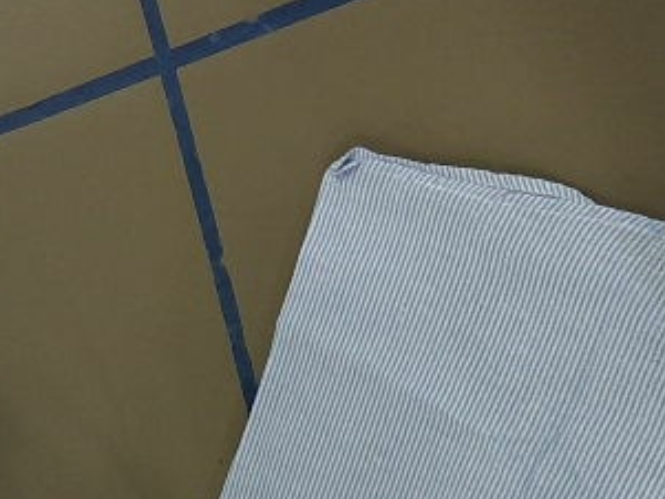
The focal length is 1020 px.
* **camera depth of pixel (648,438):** 40.4 cm.
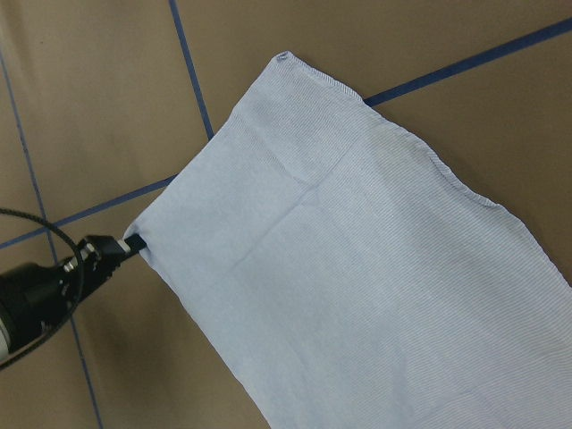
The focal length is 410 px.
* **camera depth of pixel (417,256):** 40.1 cm.
